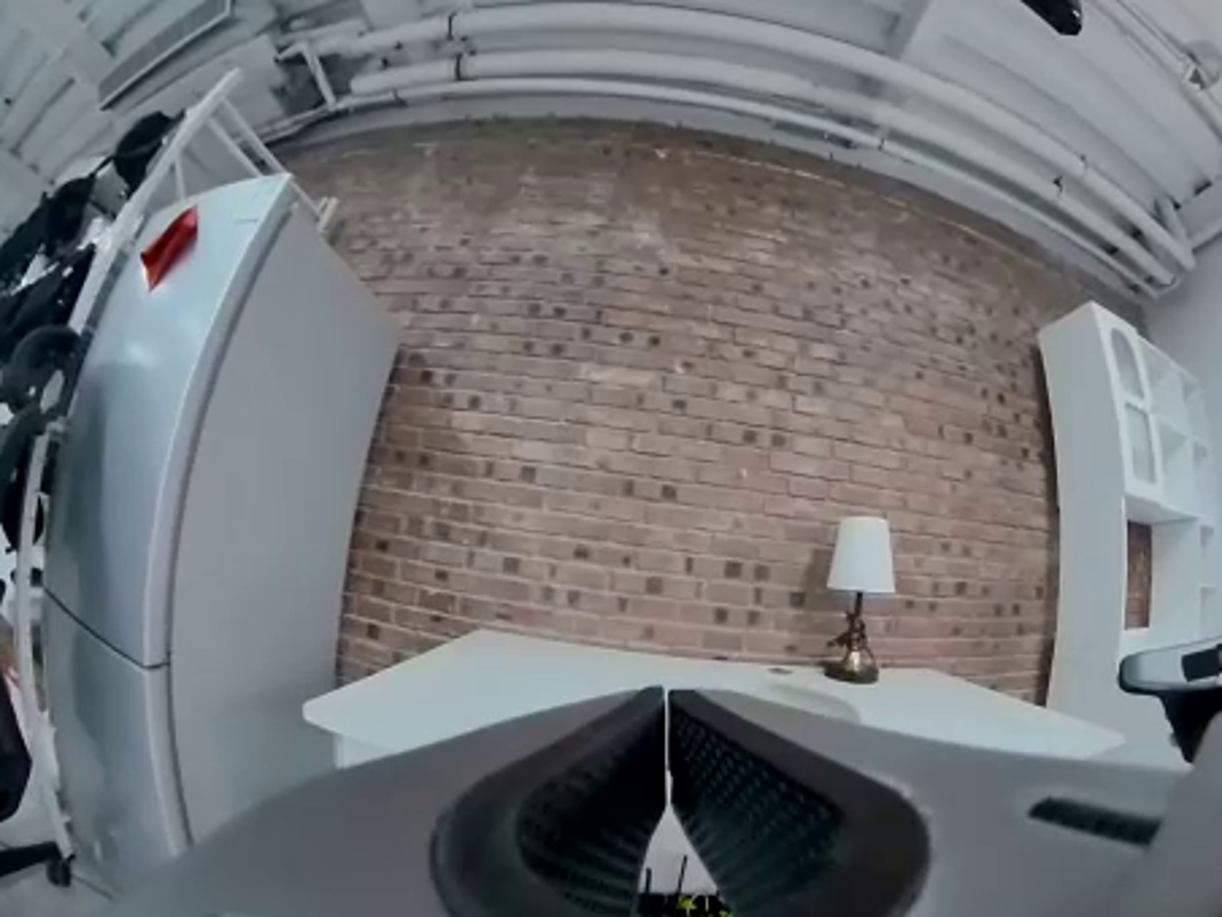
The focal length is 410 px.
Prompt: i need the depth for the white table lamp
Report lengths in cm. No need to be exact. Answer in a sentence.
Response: The depth at the white table lamp is 85 centimetres.

